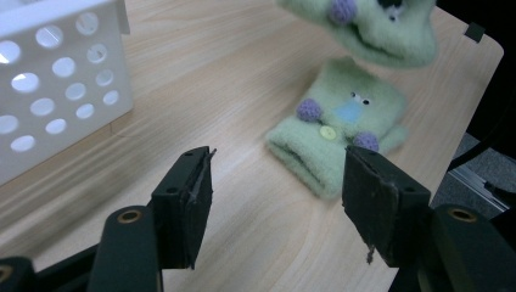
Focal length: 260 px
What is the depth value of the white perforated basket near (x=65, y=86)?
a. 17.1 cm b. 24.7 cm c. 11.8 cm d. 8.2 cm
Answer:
c.
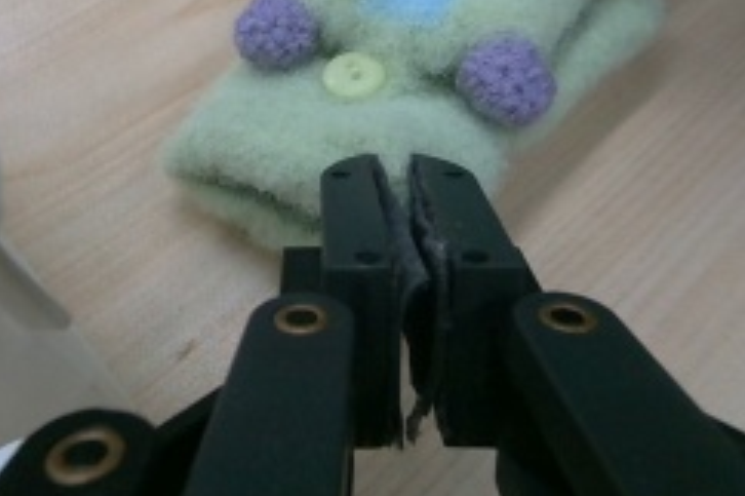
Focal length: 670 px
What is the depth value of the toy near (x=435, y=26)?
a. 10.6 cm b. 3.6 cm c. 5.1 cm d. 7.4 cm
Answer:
a.
